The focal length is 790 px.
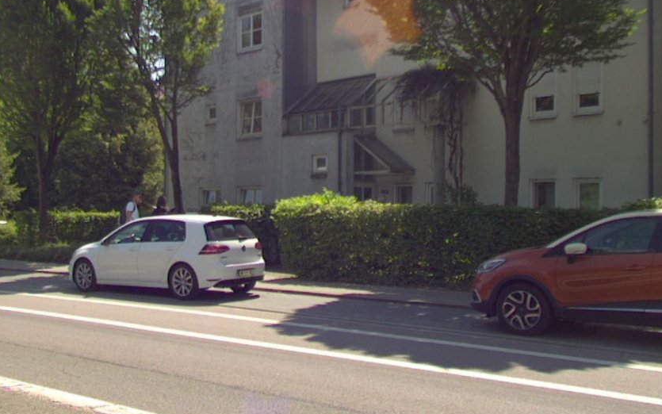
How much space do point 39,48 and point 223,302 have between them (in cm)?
1202

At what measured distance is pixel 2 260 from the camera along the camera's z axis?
22591 millimetres

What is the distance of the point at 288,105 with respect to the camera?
24.7m

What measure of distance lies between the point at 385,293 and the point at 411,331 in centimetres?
396

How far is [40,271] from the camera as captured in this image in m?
19.6

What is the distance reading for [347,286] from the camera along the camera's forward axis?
15.8 metres

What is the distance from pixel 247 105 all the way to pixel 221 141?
61.0 inches

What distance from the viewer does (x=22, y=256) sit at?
22092mm

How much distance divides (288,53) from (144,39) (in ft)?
20.8

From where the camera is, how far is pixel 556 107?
2044 centimetres

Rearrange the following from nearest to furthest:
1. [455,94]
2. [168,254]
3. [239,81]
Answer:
[168,254] < [455,94] < [239,81]

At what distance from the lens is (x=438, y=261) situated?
1504cm

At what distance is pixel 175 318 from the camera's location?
11.4m

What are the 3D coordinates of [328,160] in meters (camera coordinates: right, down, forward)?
(-0.12, -1.31, 23.26)

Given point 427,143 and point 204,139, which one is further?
point 204,139

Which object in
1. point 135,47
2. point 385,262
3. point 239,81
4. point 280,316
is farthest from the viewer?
point 239,81

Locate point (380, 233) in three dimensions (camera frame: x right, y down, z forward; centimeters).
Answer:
(90, 50, 1558)

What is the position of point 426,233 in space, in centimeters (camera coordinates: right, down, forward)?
(173, 48, 1501)

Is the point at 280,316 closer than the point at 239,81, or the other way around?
the point at 280,316

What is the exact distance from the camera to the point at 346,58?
24.8 metres

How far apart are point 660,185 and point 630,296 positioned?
10206 millimetres

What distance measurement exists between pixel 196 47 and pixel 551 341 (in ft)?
46.3

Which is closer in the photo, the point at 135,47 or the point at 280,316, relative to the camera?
the point at 280,316
